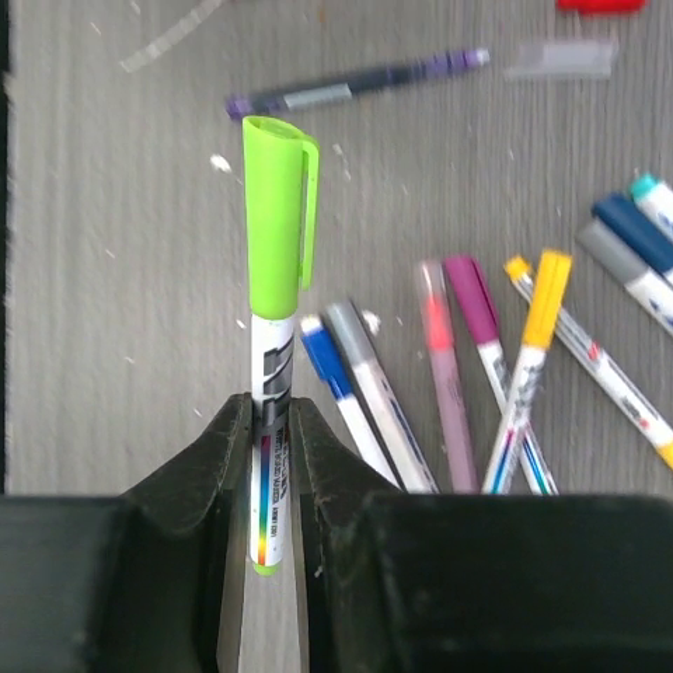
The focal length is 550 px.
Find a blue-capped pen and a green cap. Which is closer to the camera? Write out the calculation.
Blue-capped pen: pixel (316, 337), depth ≈ 25.1 cm
Green cap: pixel (281, 154), depth ≈ 10.1 cm
Depths: 10.1 < 25.1
Closer: green cap
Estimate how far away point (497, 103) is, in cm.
24.7
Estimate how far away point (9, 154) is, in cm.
29.1
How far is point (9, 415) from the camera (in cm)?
29.4
